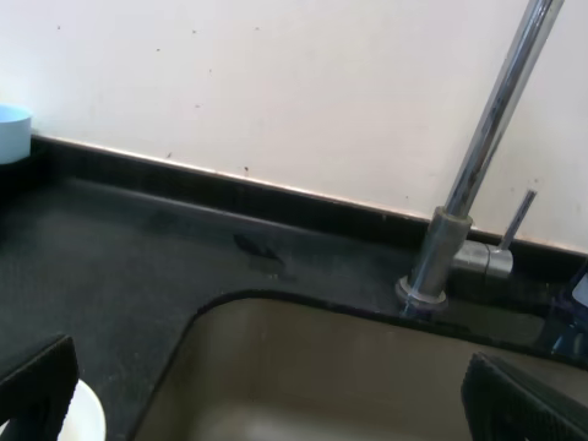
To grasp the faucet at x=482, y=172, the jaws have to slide right.
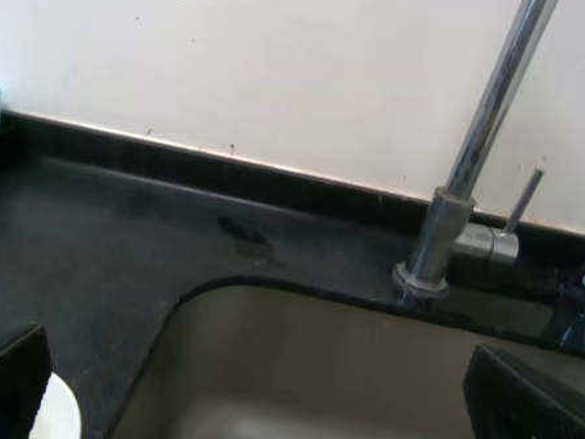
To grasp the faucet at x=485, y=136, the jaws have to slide right.
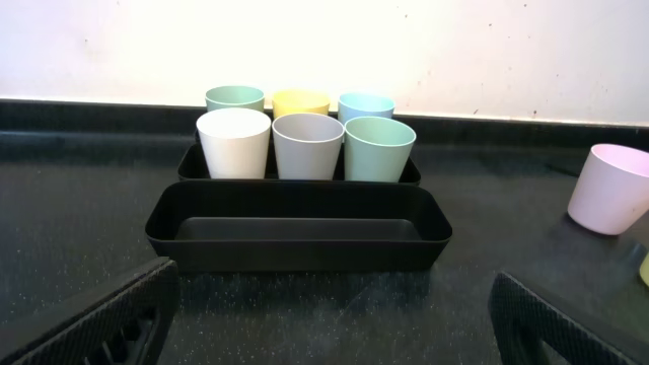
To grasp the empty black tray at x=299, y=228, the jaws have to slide left.
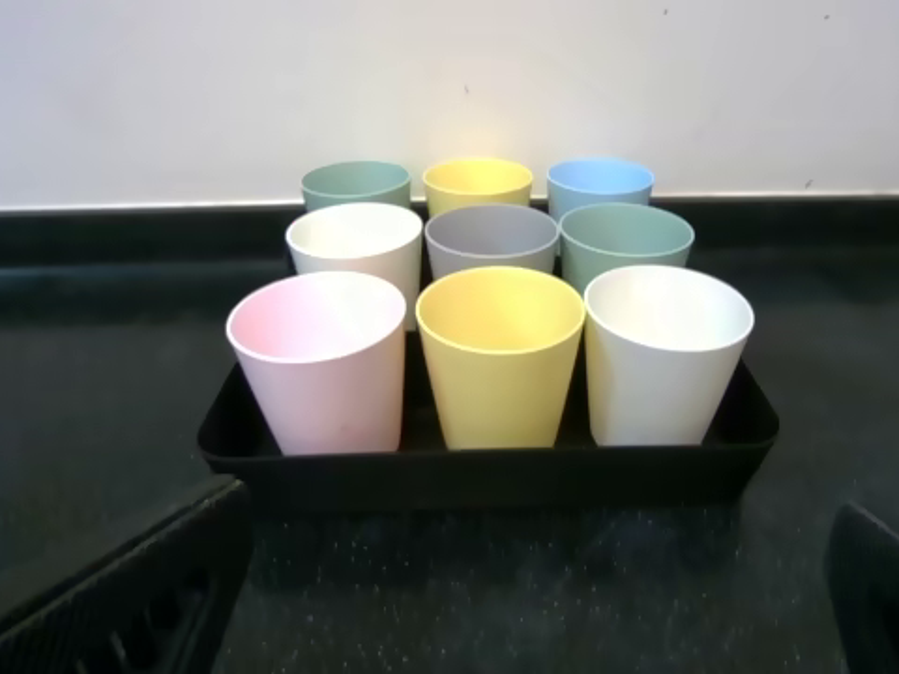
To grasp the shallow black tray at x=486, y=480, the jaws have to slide left.
